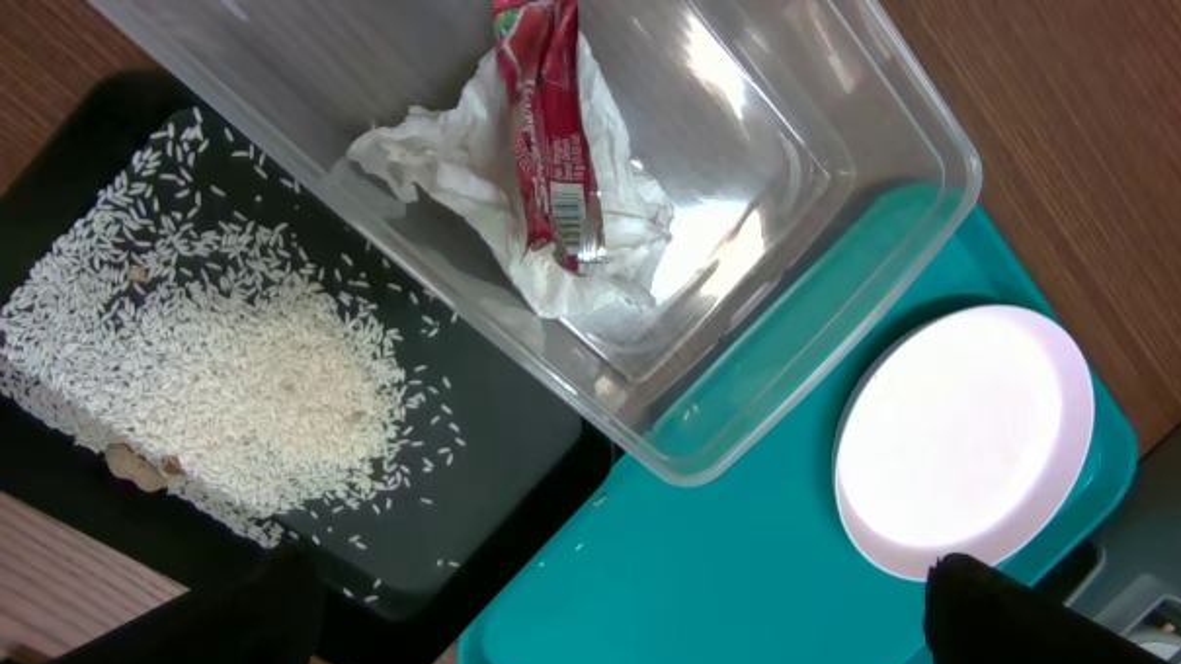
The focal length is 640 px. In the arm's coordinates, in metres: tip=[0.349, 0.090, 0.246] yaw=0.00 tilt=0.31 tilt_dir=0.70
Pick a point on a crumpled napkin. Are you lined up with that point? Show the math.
Crumpled napkin: at (567, 291)
Going straight down, the gripper lands at: (517, 305)
Error right in the image ≈ 0.022 m
Error up in the image ≈ 0.008 m
Image right, in the arm's axes = (cos(yaw), sin(yaw)) = (cos(0.00), sin(0.00)) = (1.000, 0.000)
Image up, in the arm's axes = (-sin(yaw), cos(yaw)) = (0.000, 1.000)
Move = error right * image right + error up * image up = 0.022 * (1.000, 0.000) + 0.008 * (0.000, 1.000) = (0.022, 0.008) m
New position = tip + move = (0.349, 0.090) + (0.022, 0.008) = (0.371, 0.098) m
Distance to move = sqrt(0.022^2 + 0.008^2) = 0.023 m
Lined up (within 0.02 m)? 0.023 >= 0.02, so no
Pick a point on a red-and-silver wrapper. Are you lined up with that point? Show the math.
Red-and-silver wrapper: at (543, 118)
Going straight down, the gripper lands at: (517, 305)
Error right in the image ≈ 0.012 m
Error up in the image ≈ 0.084 m
Image right, in the arm's axes = (cos(yaw), sin(yaw)) = (cos(0.00), sin(0.00)) = (1.000, 0.000)
Image up, in the arm's axes = (-sin(yaw), cos(yaw)) = (0.000, 1.000)
Move = error right * image right + error up * image up = 0.012 * (1.000, 0.000) + 0.084 * (0.000, 1.000) = (0.012, 0.084) m
New position = tip + move = (0.349, 0.090) + (0.012, 0.084) = (0.361, 0.174) m
Distance to move = sqrt(0.012^2 + 0.084^2) = 0.085 m
Lined up (within 0.02 m)? 0.085 >= 0.02, so no
